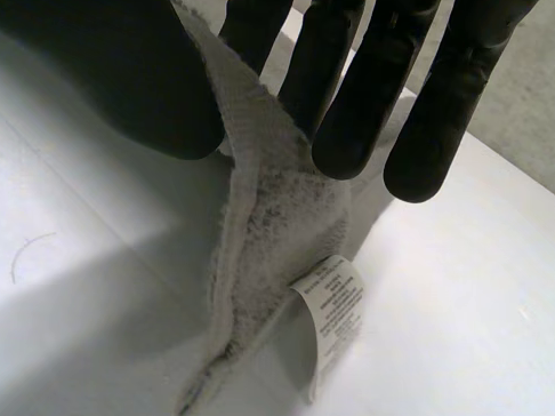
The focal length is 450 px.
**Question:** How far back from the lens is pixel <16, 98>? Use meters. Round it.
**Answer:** 0.37 meters.

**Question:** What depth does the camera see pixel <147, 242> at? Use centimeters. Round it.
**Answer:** 33 centimeters.

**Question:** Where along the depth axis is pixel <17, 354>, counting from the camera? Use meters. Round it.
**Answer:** 0.26 meters.

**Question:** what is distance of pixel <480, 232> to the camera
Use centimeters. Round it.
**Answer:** 48 centimeters.

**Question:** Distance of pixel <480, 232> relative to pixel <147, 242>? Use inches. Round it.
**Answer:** 13 inches.

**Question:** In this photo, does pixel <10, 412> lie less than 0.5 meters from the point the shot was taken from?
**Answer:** Yes.

